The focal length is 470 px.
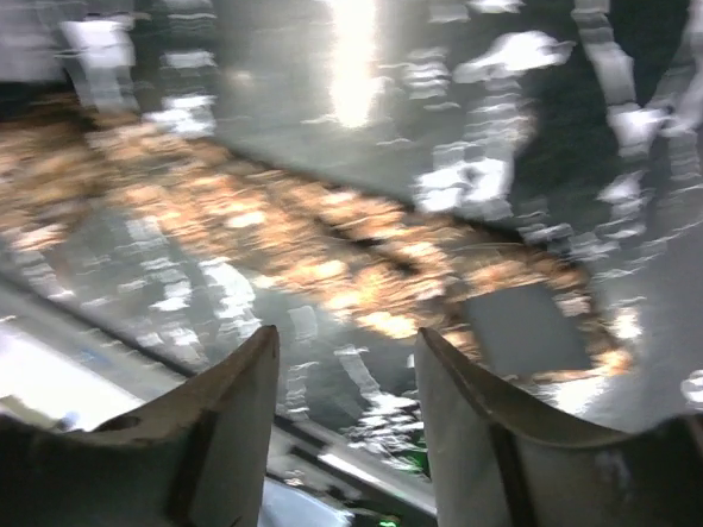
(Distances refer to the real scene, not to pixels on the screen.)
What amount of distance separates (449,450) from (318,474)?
0.313 metres

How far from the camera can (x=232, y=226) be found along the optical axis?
8.42 inches

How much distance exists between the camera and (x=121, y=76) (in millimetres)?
193

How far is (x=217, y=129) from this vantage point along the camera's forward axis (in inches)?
7.41

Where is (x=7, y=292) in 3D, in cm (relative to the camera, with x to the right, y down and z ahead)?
(-36.2, 3.0, 48.5)

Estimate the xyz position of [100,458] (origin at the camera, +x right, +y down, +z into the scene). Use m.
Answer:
(-0.025, 0.019, 0.045)

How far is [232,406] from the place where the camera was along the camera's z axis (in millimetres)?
90

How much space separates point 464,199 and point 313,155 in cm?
5.8

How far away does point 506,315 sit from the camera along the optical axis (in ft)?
0.575

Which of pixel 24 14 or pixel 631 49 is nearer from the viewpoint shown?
pixel 631 49

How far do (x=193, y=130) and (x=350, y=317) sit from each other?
0.353 feet

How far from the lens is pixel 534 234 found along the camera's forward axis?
153mm

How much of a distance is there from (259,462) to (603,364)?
12.9 centimetres

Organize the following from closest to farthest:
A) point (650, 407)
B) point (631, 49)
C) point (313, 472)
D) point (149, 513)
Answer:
point (149, 513) < point (631, 49) < point (650, 407) < point (313, 472)

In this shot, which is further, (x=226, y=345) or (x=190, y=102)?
(x=226, y=345)

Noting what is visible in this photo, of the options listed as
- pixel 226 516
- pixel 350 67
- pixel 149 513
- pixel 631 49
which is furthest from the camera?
pixel 350 67

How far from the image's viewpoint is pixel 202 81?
0.575 ft

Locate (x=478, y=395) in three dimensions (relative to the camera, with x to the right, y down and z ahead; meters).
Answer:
(0.025, 0.026, 0.090)

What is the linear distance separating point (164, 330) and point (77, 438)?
0.338m

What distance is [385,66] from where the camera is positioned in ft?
0.457

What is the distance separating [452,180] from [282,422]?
282mm

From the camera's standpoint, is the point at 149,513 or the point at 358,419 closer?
the point at 149,513

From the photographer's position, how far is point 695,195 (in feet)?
0.403
